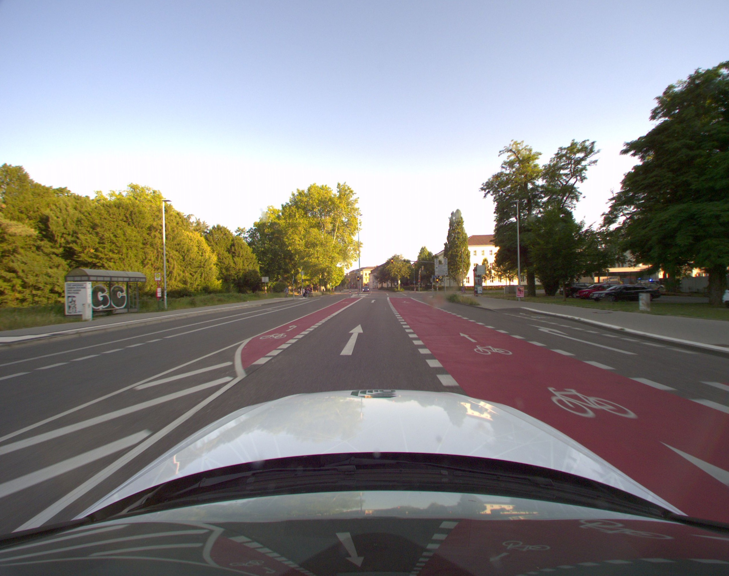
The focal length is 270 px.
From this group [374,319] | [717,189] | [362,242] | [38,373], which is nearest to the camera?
[38,373]

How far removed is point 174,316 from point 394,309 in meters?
13.0

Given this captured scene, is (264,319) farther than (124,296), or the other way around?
(124,296)

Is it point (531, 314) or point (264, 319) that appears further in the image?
point (531, 314)

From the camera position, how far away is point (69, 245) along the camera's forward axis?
35818 mm

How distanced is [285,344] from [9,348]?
9.36 m

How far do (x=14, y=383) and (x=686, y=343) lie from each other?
14.6m

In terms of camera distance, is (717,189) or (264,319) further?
(717,189)

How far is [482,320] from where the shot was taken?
11989 millimetres

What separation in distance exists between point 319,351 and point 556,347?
5.74 metres

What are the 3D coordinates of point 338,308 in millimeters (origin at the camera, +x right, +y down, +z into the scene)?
(-2149, 1502, 18848)

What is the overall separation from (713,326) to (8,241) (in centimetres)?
6203

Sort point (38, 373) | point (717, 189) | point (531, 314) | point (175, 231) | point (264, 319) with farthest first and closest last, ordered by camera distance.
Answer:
1. point (175, 231)
2. point (717, 189)
3. point (531, 314)
4. point (264, 319)
5. point (38, 373)

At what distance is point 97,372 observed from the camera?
5.34 meters

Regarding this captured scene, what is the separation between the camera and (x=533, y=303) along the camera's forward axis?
20188mm

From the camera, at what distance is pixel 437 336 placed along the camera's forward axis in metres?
8.03

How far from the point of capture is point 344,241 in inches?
2950

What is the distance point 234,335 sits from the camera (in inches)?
359

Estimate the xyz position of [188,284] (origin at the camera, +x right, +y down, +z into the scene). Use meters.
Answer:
(-30.11, -0.34, 45.25)

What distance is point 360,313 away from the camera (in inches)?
599

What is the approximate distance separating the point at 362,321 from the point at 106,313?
60.5 ft

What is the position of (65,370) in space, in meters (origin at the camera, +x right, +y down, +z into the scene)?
(-6.18, 1.69, 5.55)

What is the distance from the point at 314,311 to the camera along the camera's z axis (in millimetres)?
16765
